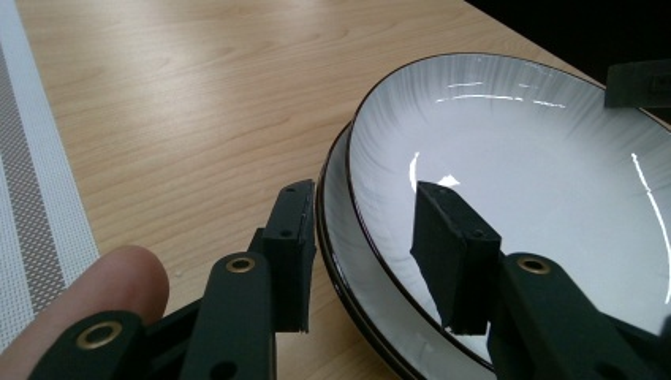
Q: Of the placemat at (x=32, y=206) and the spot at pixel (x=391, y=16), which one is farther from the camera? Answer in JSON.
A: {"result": "spot at pixel (x=391, y=16)"}
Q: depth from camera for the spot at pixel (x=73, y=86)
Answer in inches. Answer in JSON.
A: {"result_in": 8.5}
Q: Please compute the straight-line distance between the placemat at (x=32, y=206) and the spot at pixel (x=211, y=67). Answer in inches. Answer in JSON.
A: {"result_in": 5.7}
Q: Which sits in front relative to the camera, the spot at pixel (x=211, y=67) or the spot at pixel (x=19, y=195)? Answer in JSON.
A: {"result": "spot at pixel (x=19, y=195)"}
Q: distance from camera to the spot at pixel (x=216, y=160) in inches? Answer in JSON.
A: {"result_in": 7.8}
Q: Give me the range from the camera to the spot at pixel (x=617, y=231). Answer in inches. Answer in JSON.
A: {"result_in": 7.3}
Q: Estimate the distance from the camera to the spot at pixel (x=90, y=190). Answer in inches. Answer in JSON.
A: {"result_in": 6.8}
